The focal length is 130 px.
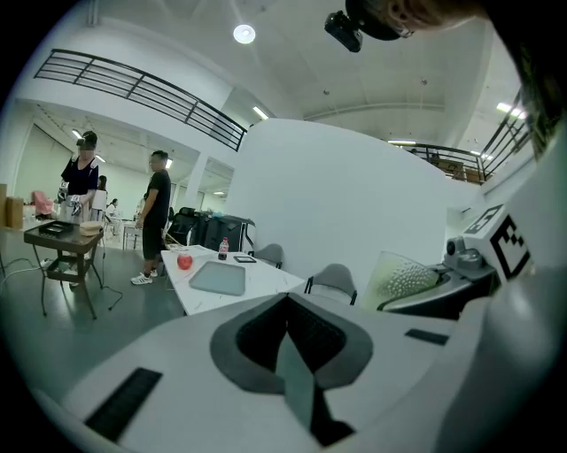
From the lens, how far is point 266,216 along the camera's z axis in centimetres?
224.7

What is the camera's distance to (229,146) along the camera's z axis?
2954 millimetres

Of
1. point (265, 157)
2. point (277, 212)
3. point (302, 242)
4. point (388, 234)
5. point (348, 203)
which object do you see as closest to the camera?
point (388, 234)

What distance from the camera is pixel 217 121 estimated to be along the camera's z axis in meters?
2.732

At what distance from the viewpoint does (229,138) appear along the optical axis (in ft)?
10.062

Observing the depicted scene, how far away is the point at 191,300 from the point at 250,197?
2.382 meters

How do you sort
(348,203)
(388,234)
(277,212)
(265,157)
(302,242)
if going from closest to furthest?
(388,234), (348,203), (302,242), (277,212), (265,157)

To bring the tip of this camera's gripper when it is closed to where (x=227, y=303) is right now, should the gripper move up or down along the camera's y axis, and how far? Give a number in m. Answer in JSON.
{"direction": "down", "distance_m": 0.221}

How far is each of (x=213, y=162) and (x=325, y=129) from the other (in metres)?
2.696

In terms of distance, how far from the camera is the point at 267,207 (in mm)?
2258

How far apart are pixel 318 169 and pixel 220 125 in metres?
3.048

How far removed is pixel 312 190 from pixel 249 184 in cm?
145.0

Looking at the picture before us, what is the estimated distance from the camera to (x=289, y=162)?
2154 millimetres

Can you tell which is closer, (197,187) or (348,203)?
(348,203)

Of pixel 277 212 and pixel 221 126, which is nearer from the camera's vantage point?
pixel 277 212

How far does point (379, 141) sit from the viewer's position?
1353mm

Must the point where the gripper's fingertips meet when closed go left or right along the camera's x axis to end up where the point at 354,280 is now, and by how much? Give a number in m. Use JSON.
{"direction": "right", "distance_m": 0.800}

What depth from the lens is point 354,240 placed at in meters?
1.449

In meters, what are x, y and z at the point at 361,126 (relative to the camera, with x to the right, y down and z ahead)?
(3.116, -4.122, 4.255)

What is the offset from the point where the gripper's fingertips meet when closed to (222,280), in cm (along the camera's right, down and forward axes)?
(-30.4, 20.3, 47.6)

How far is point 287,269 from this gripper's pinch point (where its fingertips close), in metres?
1.839

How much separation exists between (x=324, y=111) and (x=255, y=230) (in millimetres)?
5538

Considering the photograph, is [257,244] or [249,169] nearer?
[257,244]

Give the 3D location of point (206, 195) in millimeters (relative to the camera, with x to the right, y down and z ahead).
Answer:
(-4220, -1784, 6594)

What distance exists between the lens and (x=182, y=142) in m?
2.133

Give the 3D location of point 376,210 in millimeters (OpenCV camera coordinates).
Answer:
(1056, -202, 1349)

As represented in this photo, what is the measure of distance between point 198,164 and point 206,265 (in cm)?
282.8
